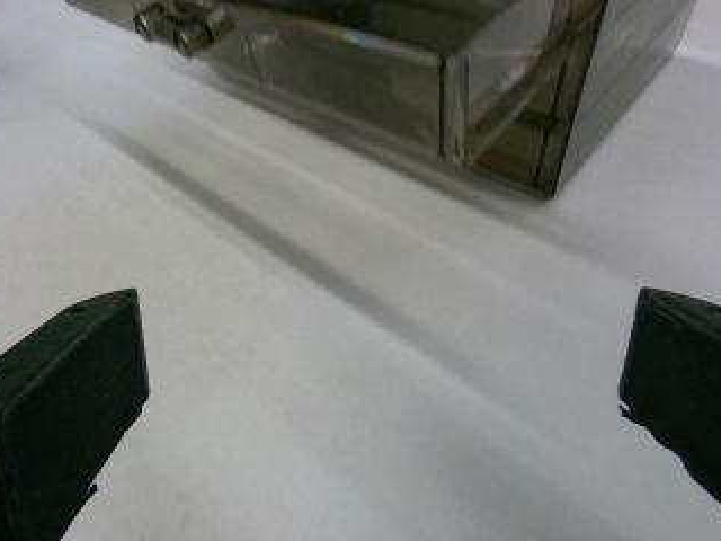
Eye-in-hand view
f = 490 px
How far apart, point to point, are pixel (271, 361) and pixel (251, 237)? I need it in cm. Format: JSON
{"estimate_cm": 6.4}
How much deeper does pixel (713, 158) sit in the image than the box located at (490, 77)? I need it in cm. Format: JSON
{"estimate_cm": 9.6}
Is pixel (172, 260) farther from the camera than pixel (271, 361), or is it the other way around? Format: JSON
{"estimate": "pixel (172, 260)"}
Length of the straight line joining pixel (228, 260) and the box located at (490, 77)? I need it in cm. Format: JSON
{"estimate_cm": 13.2}
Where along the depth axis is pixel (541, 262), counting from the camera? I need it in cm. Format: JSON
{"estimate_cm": 19.0}
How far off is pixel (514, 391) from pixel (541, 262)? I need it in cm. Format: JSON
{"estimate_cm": 5.5}
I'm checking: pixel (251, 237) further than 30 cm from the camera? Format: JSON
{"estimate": false}
